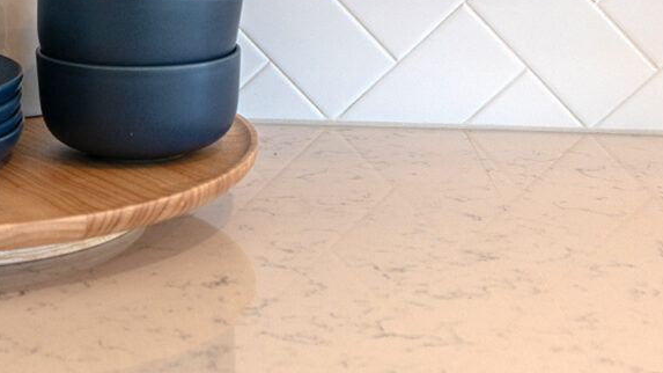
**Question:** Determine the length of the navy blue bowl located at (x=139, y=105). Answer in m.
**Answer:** 0.14

